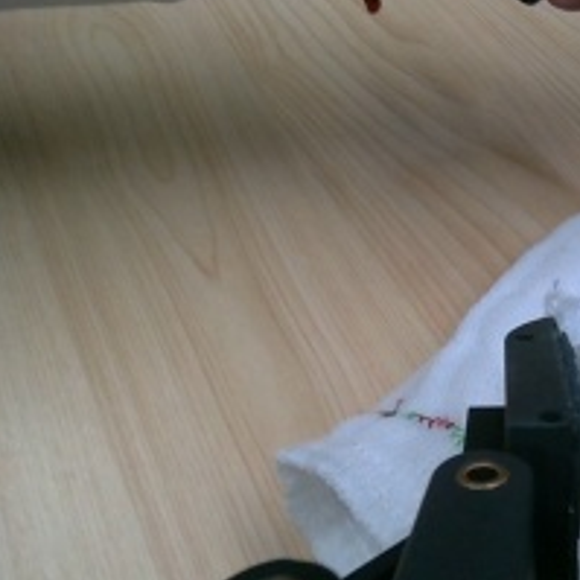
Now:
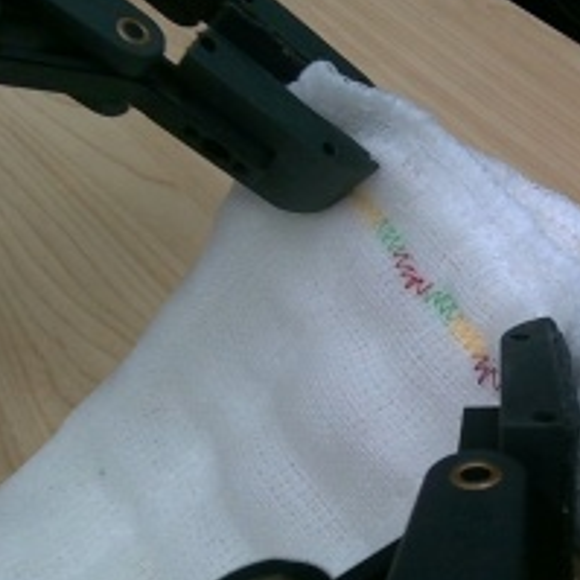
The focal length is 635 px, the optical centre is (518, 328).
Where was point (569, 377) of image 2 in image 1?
on the gripper
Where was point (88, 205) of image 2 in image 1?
out of view
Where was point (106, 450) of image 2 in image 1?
out of view
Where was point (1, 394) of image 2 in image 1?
out of view
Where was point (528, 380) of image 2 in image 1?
on the gripper
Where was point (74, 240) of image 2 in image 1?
out of view
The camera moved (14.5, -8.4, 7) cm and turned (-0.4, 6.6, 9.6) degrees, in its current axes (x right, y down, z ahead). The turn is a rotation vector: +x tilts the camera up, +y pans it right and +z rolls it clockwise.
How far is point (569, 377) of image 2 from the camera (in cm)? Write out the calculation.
Match in image 1: it moves with the camera, so can't triangulate
Depth by eye ≈ 9.3 cm
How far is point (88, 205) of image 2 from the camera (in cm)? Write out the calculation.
Match in image 1: out of view, so can't triangulate
Depth by eye ≈ 24.3 cm
